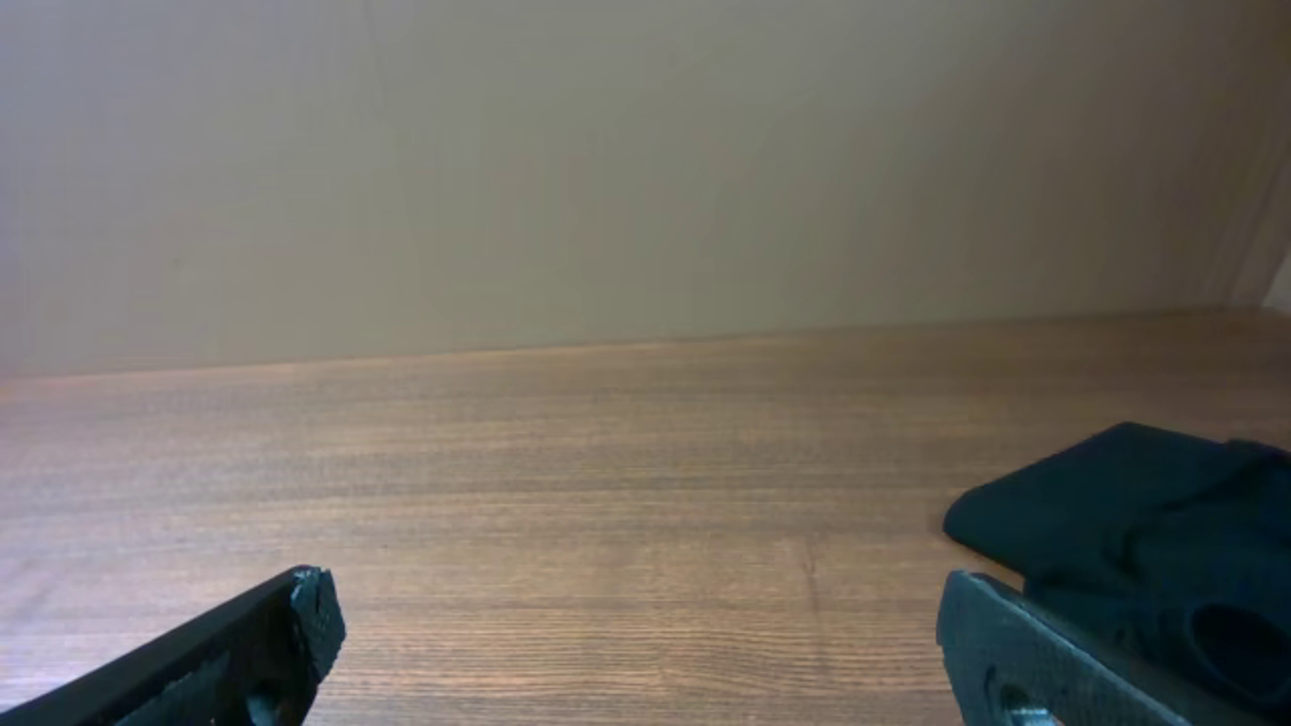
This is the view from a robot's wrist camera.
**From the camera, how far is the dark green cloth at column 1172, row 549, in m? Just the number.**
0.329

